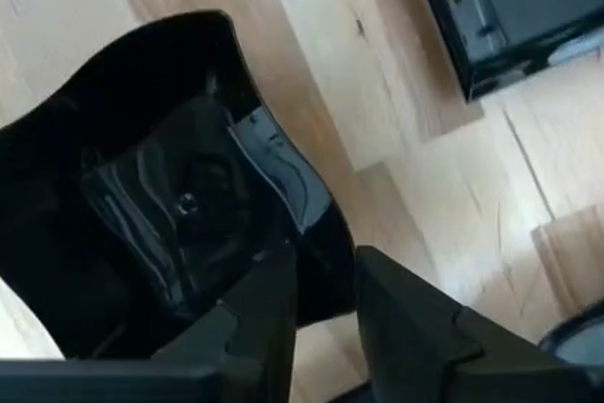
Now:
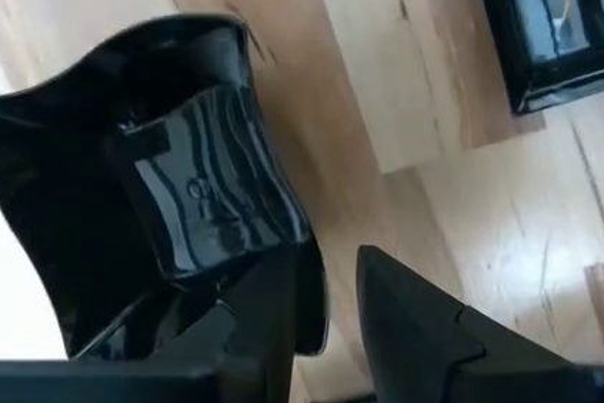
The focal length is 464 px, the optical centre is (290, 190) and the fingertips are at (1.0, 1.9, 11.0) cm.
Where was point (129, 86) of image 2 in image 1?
[115, 102]
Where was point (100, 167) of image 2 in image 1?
[74, 204]
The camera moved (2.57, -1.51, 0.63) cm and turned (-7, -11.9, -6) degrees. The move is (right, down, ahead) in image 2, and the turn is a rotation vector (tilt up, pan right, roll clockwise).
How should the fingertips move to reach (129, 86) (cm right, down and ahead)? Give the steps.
Match in image 1: (115, 102)
Lens distortion: small
With the camera's turn undone = (115, 102) rotated by (7, 11.9, 6) degrees = (227, 35)
Parallax in x = 227 - 129 = 98 px
Pixels from centre = 227 - 290 = -63 px
Depth = (focal length * move right - pixels from centre * move ahead) / parallax = (464 * 2.57 - (-63) * 0.63) / 98 = (1192.48 - (-39.69)) / 98 = 1232.17 / 98 = 12.6 cm
Right of the camera = (x - centre x) * depth / focal length = (129 - 290) * 12.6 / 464 = -4.4 cm
Down from the camera = (y - centre y) * depth / focal length = (86 - 190) * 12.6 / 464 = -2.8 cm
From the fingertips = (right, down, depth) - fingertips = (-4.4, -2.8, 12.6) - (1.0, 1.9, 11.0) = (-5.4, -4.7, 1.6) cm
If I closed now, would that point be between the fingertips? no
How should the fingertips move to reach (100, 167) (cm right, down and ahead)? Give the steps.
Match in image 1: (74, 204)
Lens distortion: small
With the camera's turn undone = (74, 204) rotated by (7, 11.9, 6) degrees = (184, 132)
Parallax in x = 184 - 100 = 84 px
Pixels from centre = 184 - 290 = -106 px
Depth = (focal length * move right - pixels from centre * move ahead) / parallax = (464 * 2.57 - (-106) * 0.63) / 84 = (1192.48 - (-66.78)) / 84 = 1259.26 / 84 = 15.0 cm
Right of the camera = (x - centre x) * depth / focal length = (100 - 290) * 15.0 / 464 = -6.1 cm
Down from the camera = (y - centre y) * depth / focal length = (167 - 190) * 15.0 / 464 = -0.7 cm
From the fingertips = (right, down, depth) - fingertips = (-6.1, -0.7, 15.0) - (1.0, 1.9, 11.0) = (-7.1, -2.6, 4.0) cm
If I closed now, would that point be between the fingertips? no
